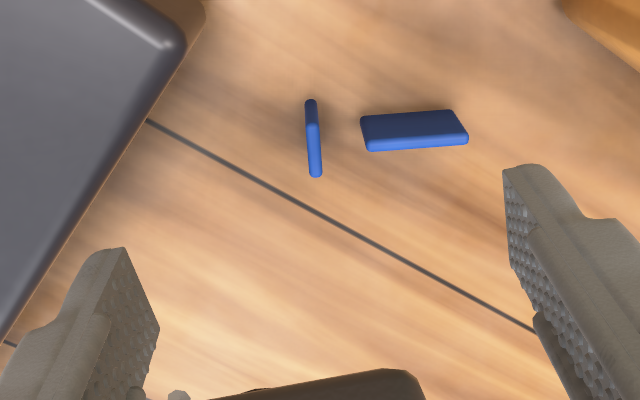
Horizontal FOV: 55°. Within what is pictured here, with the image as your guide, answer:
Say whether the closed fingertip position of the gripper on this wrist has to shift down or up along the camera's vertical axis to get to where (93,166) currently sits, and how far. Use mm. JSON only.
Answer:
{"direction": "up", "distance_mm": 24}

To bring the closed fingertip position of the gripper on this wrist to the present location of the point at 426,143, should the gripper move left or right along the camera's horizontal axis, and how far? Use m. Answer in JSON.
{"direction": "right", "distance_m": 0.039}

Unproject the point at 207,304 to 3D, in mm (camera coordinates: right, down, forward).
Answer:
(-53, 49, 289)

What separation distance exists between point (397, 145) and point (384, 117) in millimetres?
23

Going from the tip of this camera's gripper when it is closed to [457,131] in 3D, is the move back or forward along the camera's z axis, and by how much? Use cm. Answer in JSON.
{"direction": "forward", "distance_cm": 6.6}

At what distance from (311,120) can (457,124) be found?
0.06 metres

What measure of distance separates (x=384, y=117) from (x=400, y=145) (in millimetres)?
23

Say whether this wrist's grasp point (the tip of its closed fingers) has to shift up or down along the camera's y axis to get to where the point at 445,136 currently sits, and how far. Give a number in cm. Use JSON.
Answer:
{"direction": "up", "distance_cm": 3.7}

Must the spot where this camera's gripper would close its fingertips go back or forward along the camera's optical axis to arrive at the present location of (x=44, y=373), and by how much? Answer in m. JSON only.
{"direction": "back", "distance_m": 0.043}

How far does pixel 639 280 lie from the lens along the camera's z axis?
0.10m

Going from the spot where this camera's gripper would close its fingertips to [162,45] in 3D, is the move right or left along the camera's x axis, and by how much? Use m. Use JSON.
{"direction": "left", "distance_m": 0.046}

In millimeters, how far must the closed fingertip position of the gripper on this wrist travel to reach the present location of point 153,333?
49

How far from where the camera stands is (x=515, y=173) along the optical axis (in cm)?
14.4

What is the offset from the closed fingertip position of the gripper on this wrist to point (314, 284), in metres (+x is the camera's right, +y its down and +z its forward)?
(-0.003, 0.026, 0.128)

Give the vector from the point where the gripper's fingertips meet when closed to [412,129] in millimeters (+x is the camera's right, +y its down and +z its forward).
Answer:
(34, -40, 71)

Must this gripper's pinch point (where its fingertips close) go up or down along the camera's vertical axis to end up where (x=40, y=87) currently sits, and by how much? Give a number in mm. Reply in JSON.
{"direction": "up", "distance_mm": 47}

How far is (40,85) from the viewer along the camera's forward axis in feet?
0.59

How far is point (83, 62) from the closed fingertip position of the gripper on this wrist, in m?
0.09

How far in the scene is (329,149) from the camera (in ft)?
0.83

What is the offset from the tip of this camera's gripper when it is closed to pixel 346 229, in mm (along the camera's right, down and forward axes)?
(12, -1, 114)
